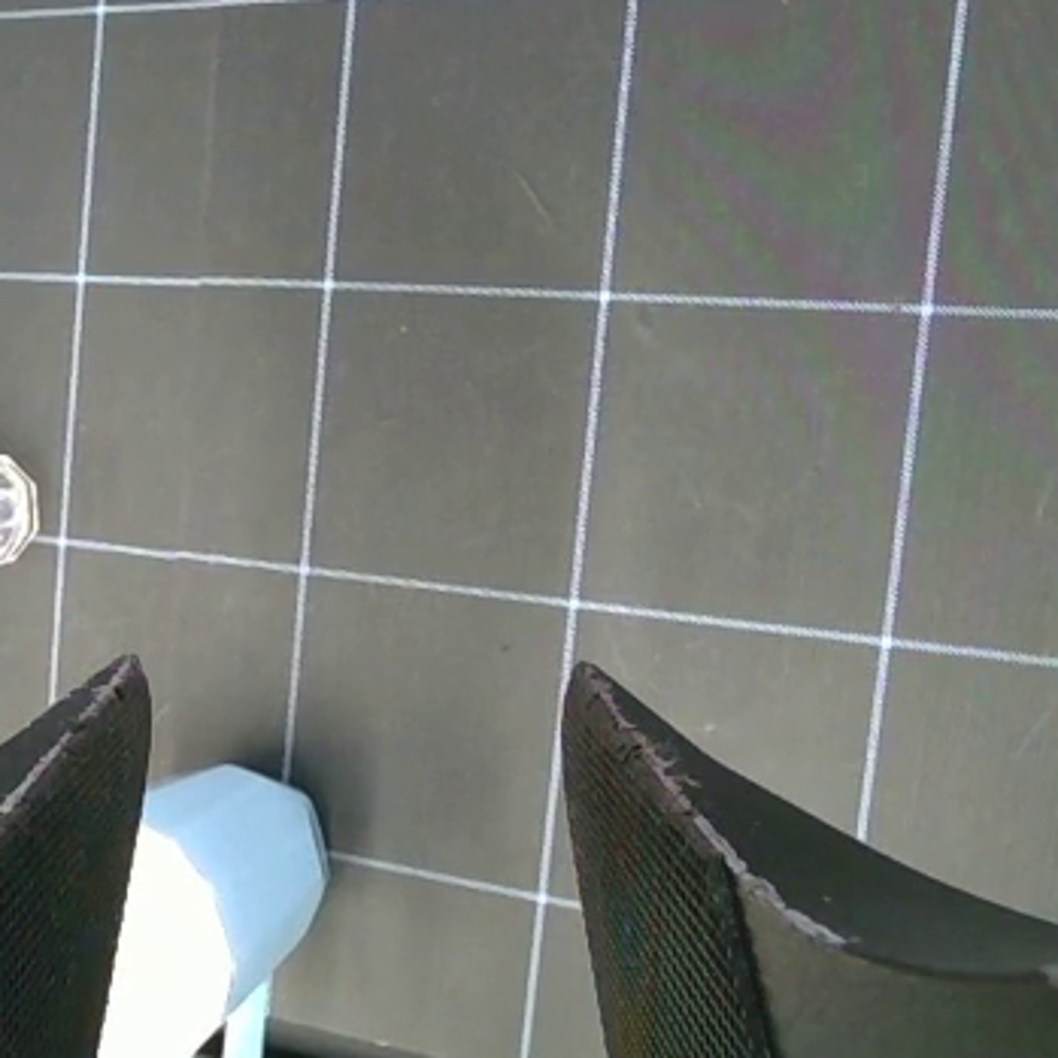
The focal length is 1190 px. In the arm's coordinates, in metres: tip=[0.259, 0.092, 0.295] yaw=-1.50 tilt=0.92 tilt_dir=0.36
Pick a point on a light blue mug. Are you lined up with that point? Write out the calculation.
Light blue mug: pixel (231, 865)
Going straight down, the gripper lands at: (644, 586)
Gap right in the picture ≈ -0.113 m
Gap up in the picture ≈ -0.085 m
Picture right, in the arm's axes = (cos(yaw), sin(yaw)) = (cos(-1.50), sin(-1.50)) = (0.071, -0.997)
Picture up, in the arm's axes = (-sin(yaw), cos(yaw)) = (0.997, 0.071)
Move = gap right × picture right + gap up × picture up = -0.113 × (0.071, -0.997) + (-0.085) × (0.997, 0.071) = (-0.093, 0.107) m
Target = tip + move = (0.259, 0.092) + (-0.093, 0.107) = (0.166, 0.199) m
Length of the move = √((-0.093)² + 0.107²) = 0.142 m
Lined up (within 0.02 m)? 0.142 ≥ 0.02, so no
